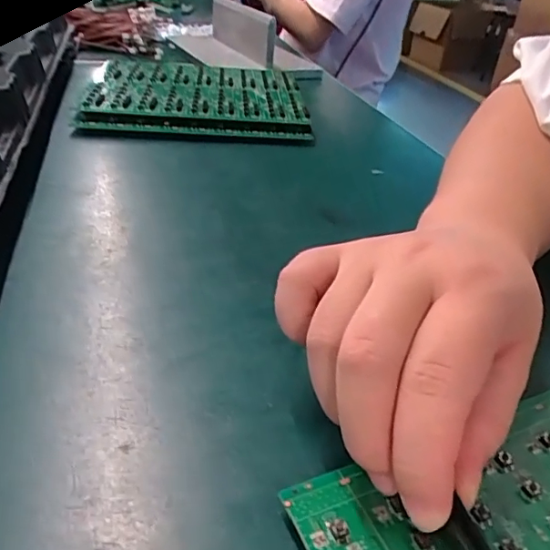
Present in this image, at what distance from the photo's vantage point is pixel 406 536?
15.8 cm

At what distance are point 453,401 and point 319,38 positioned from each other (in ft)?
3.922

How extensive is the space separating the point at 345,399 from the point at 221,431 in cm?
6.0

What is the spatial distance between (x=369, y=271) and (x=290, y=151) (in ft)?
0.879

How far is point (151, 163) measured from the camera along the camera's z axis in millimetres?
376

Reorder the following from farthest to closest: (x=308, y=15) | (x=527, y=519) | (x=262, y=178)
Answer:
(x=308, y=15), (x=262, y=178), (x=527, y=519)

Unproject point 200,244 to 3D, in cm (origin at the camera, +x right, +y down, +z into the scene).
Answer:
(-4.3, -1.8, 30.1)

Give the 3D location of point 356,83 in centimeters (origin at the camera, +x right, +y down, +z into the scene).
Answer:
(17.2, -40.6, 110.7)

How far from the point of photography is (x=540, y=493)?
173 mm

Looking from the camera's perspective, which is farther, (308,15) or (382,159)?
(308,15)

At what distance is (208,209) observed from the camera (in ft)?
1.088

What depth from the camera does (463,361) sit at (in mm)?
146

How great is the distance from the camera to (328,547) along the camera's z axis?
0.501 feet

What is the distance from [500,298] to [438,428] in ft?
0.150

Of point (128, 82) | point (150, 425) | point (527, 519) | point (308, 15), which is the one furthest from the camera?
point (308, 15)

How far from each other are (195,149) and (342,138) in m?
0.131

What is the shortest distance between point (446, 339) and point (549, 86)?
0.220 m

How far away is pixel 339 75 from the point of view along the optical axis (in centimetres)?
107.4

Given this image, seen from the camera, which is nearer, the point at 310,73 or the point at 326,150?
the point at 326,150

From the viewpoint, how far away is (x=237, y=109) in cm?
44.7

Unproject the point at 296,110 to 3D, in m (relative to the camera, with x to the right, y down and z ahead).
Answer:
(0.019, -0.147, 0.467)

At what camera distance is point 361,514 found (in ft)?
0.532

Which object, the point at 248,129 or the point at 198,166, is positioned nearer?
the point at 198,166
